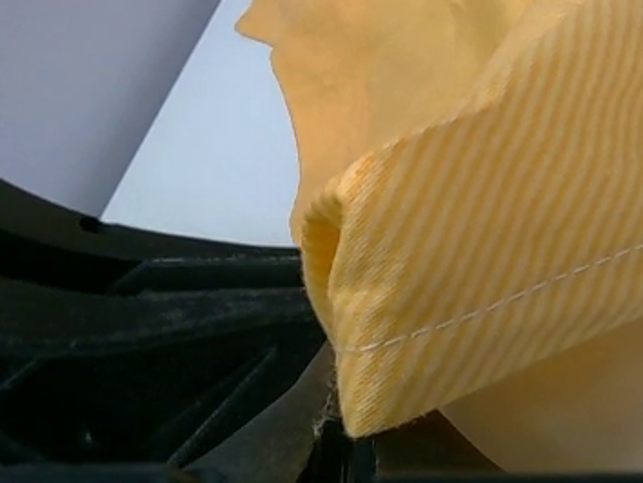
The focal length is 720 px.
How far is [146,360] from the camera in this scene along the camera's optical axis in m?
0.154

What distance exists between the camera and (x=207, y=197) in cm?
56.2

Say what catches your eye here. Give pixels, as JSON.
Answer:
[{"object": "pillowcase", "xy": [623, 189]}]

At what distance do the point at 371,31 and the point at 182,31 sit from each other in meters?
0.268

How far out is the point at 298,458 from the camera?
0.081 meters

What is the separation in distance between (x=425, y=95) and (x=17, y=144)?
408 millimetres

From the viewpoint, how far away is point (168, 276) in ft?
0.556

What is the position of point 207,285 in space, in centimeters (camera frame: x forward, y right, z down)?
(17.0, -2.6, 1.0)

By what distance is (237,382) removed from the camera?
0.164m

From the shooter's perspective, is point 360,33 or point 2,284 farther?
point 360,33

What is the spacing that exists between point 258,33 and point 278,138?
0.105 m

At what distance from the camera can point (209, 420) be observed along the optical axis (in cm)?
16.1

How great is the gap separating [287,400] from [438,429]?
2.3cm

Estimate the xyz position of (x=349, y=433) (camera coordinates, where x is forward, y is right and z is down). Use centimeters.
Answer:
(9.0, 0.4, 2.4)

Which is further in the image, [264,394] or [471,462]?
[264,394]

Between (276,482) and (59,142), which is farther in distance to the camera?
(59,142)

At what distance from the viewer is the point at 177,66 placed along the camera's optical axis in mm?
673

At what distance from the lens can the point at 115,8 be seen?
623mm
